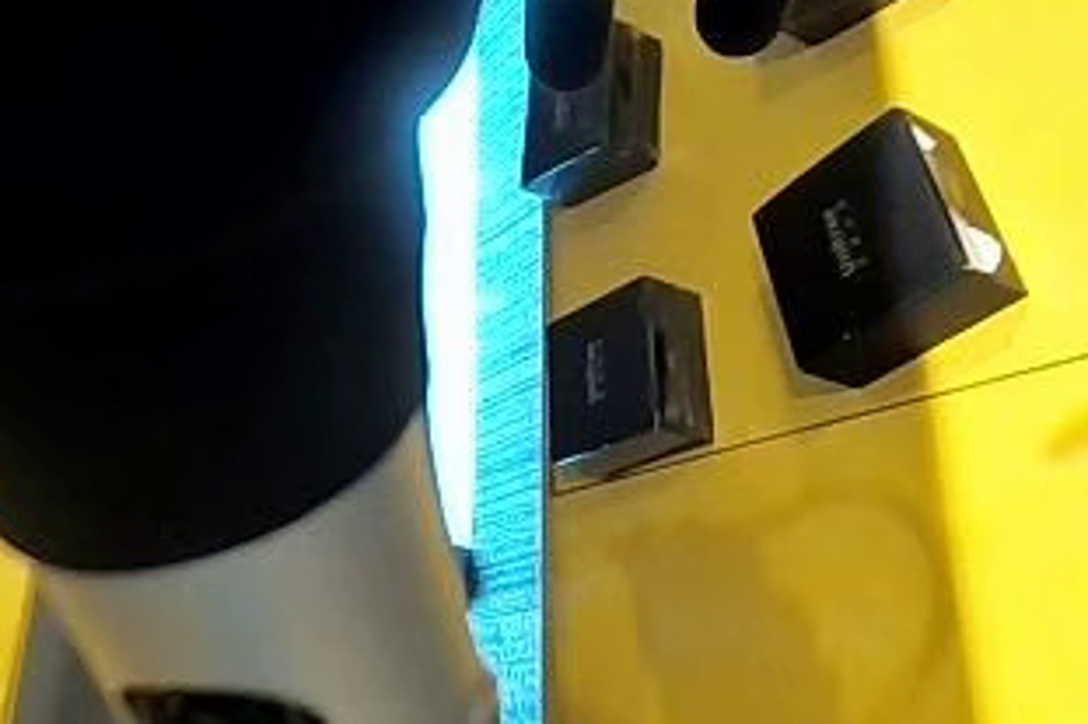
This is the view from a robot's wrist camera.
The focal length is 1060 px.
Can you tell whether the box at <886, 260> is broader than 190 millimetres? Nope
From this vantage point, how far off is the box at <886, 260>? Use millimetres. 498 millimetres
